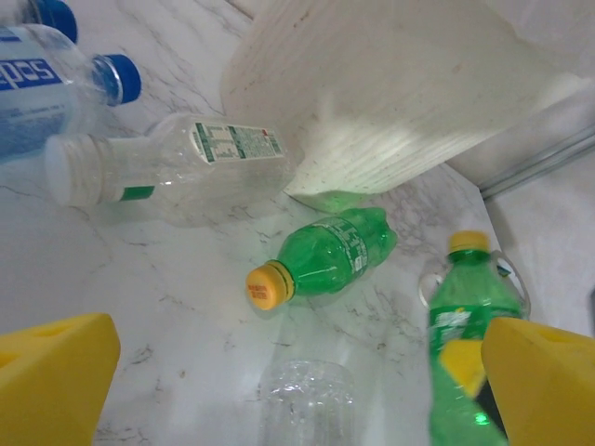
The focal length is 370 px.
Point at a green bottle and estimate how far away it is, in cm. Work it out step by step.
Pixel: (333, 250)
Edge pixels: (306, 227), (334, 291)
Apparent span = √((334 − 306)² + (291 − 227)²) = 70 px
Real span ≈ 5.4 cm
Distance from the camera = focal length × real span ÷ apparent span = 370 × 5.4 ÷ 70 = 28.5 cm
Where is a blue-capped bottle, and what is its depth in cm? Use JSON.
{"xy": [57, 90], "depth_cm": 18.8}
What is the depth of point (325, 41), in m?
0.256
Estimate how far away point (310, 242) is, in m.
0.274
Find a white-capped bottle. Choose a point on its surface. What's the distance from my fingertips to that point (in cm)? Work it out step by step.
Where the fingertips would meet: pixel (299, 334), depth ≈ 9.5 cm
White-capped bottle: pixel (197, 164), depth ≈ 23.2 cm
Ahead = object depth − fingertip depth = 23.2 − 9.5 = 13.7 cm
Right of the fingertips ≈ -6.4 cm
Down from the fingertips ≈ -6.6 cm
Straight-line distance = √(ahead² + right² + down²) = √(13.7² + (-6.4)² + (-6.6)²) = 16.5 cm
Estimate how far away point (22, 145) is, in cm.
19.1
